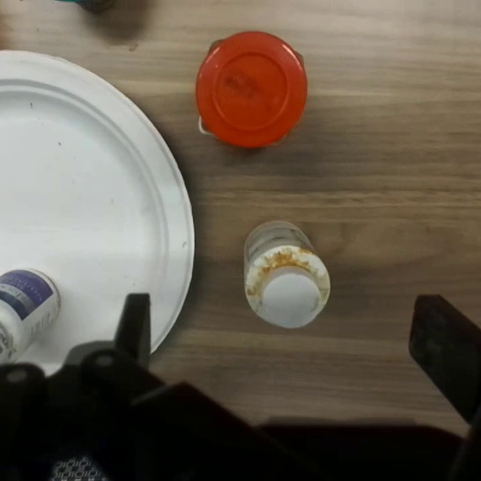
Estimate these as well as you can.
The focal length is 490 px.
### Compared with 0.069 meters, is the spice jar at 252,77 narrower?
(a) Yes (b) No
(a)

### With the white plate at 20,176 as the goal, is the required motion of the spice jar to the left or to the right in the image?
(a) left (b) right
(a)

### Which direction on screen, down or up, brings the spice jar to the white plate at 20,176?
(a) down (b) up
(a)

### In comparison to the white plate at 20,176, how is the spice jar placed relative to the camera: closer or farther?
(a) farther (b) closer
(b)

